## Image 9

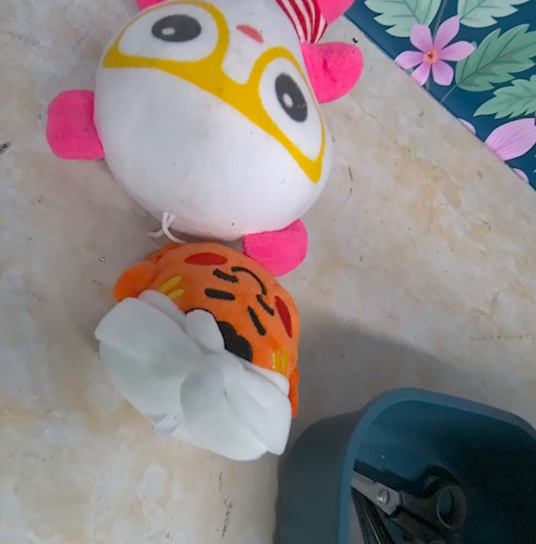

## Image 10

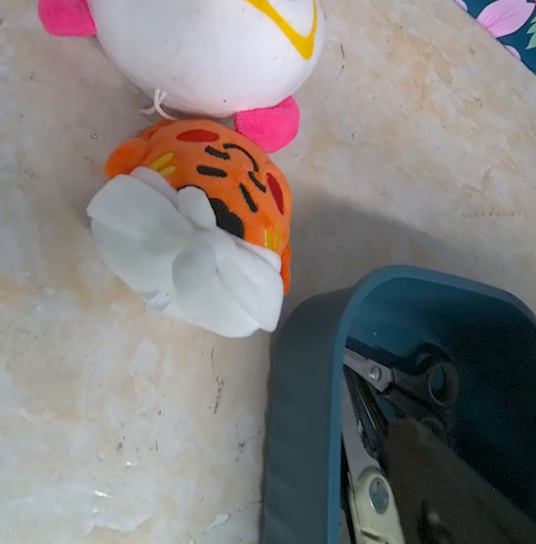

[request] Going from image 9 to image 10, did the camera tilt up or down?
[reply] down
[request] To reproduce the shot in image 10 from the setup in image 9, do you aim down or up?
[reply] down
